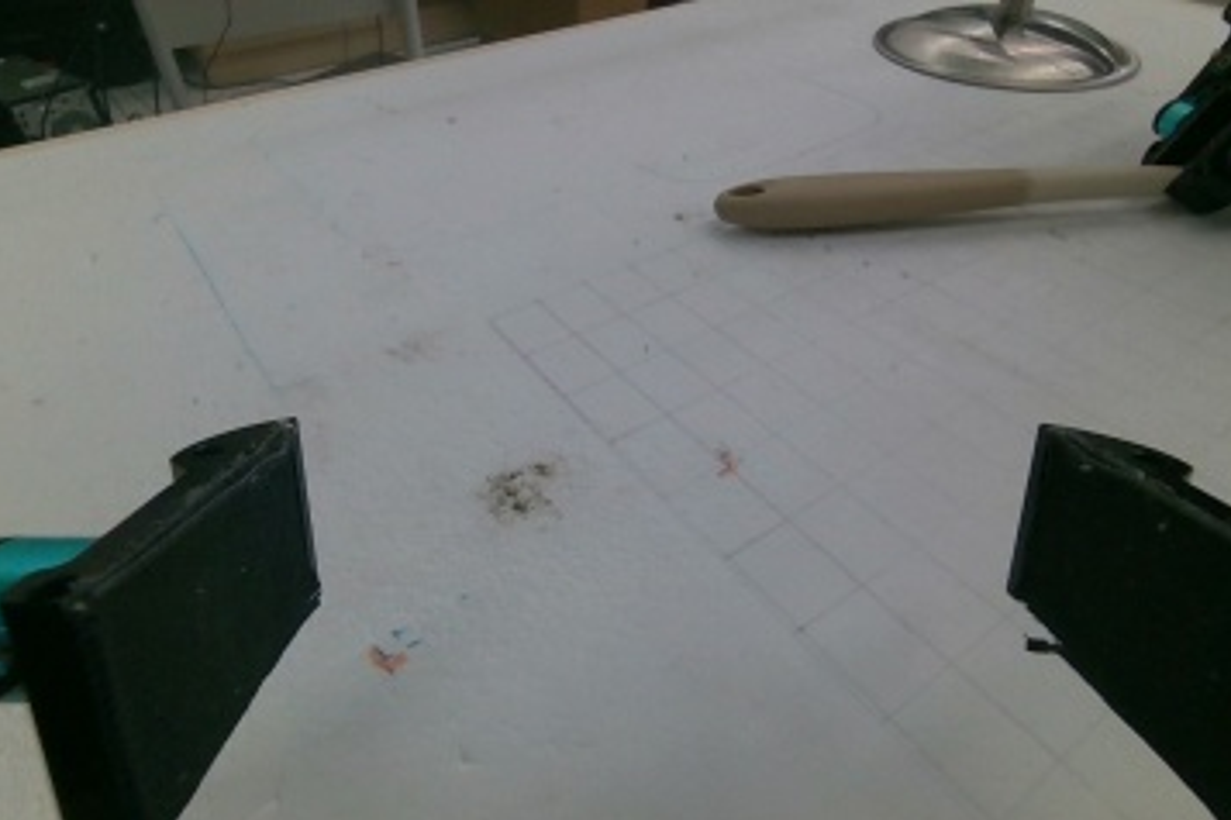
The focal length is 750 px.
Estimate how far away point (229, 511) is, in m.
0.073
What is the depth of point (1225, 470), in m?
0.199
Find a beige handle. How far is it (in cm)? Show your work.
Location: (856, 198)
Edges: (715, 209), (1169, 179)
Size in the image = √((1169 - 715)² + (209 - 179)²) = 455 px
Real size ≈ 18.4 cm
Depth = focal length · real size / size in the image = 750 · 18.4 / 455 = 30.3 cm
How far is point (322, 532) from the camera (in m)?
0.188
